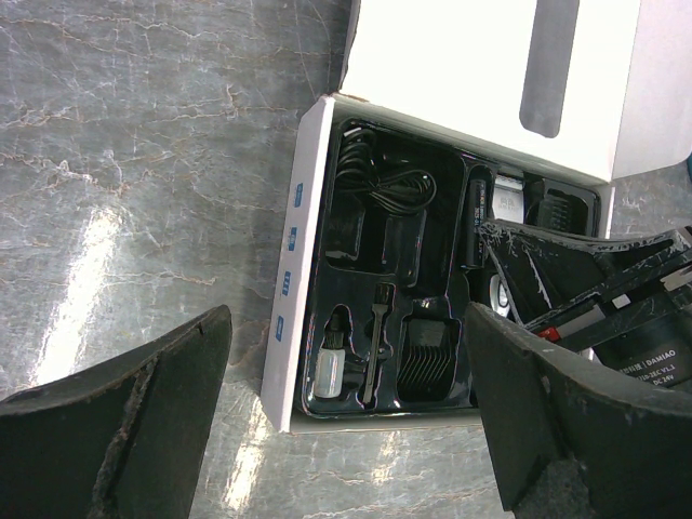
farther object (the spot at 311,196 | the spot at 492,399):
The spot at 311,196.
distant one of the spot at 226,337, the spot at 134,437:
The spot at 226,337.
distance the spot at 134,437 to the spot at 78,62:
25.6 cm.
the spot at 237,71 to the spot at 492,399 straight line:
26.5 cm.
